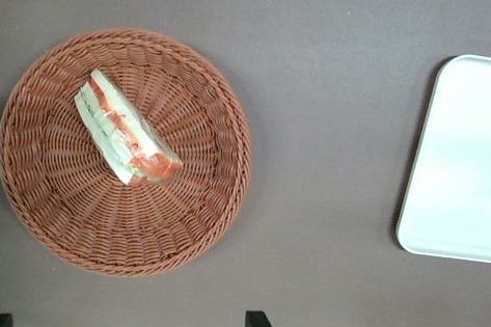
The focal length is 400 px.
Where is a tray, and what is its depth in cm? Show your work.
Position in the image: (464, 165)
Endpoints: (455, 57), (455, 257)
Size in the image = 257 − 57 = 200 px
Real size ≈ 27.2 cm
Depth = focal length × real size ÷ size in the image = 400 × 27.2 ÷ 200 = 54.4 cm
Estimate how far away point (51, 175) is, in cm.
51.2
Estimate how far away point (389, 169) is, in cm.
52.9
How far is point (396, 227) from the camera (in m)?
0.54
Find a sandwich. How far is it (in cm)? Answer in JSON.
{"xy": [124, 130], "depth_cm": 40.9}
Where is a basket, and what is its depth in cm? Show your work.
Position in the image: (80, 212)
Endpoints: (124, 29), (124, 275)
Size in the image = 275 − 29 = 246 px
Real size ≈ 29.2 cm
Depth = focal length × real size ÷ size in the image = 400 × 29.2 ÷ 246 = 47.5 cm
